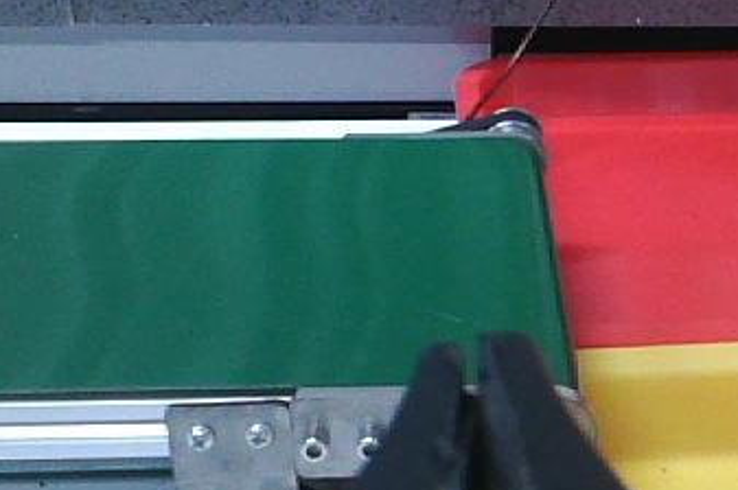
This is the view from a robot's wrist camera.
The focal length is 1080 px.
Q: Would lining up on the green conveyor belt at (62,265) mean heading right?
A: no
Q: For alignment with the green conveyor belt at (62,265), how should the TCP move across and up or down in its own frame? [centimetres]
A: left: 13.2 cm, down: 8.9 cm
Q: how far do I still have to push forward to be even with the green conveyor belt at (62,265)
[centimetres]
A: 20.6 cm
